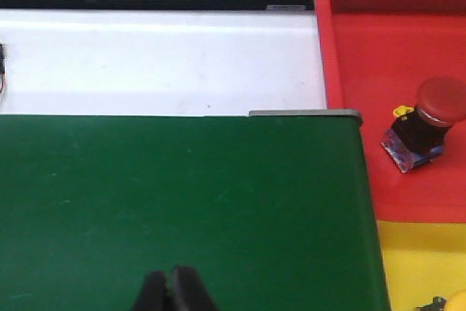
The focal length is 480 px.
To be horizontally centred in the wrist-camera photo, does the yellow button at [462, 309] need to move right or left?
left

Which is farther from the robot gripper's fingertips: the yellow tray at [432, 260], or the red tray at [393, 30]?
red tray

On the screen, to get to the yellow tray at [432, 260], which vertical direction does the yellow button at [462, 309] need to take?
up

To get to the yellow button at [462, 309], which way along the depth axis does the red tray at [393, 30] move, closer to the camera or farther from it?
closer

